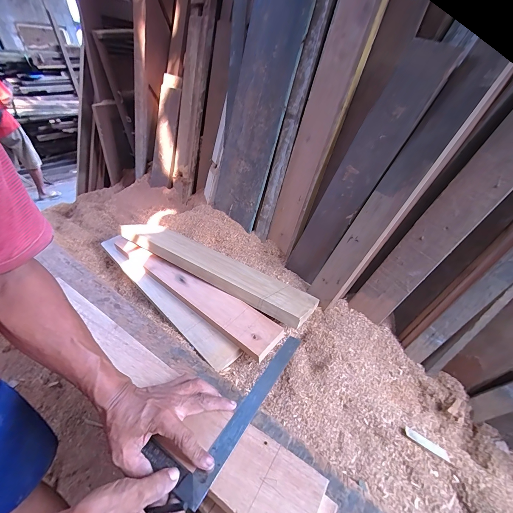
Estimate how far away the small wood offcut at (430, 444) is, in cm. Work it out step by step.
Opposite edges: (403, 430), (450, 459)
Real size ≈ 12.5 cm
Apparent size = √((450 − 403)² + (459 − 430)²) = 55 px
Focal length ≈ 260 px
Depth = focal length × real size / apparent size = 260 × 12.5 / 55 = 59.1 cm
